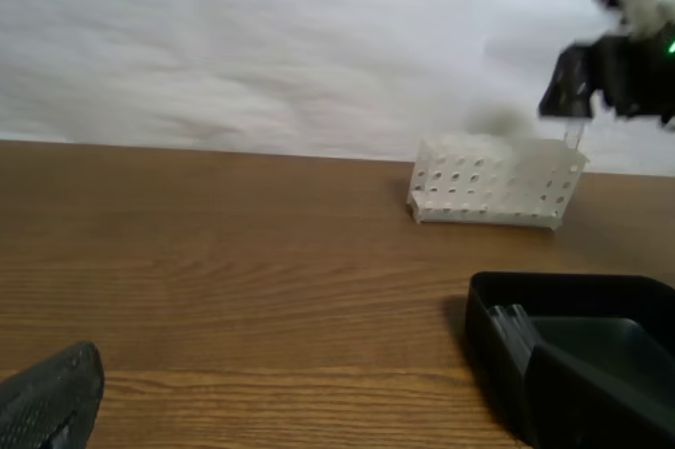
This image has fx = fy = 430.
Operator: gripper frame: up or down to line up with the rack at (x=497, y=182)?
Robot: Down
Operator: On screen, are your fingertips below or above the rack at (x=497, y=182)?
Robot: Below
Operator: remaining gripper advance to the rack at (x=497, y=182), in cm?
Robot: About 38.5 centimeters
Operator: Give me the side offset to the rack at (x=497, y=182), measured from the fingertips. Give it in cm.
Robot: 19.9 centimeters right
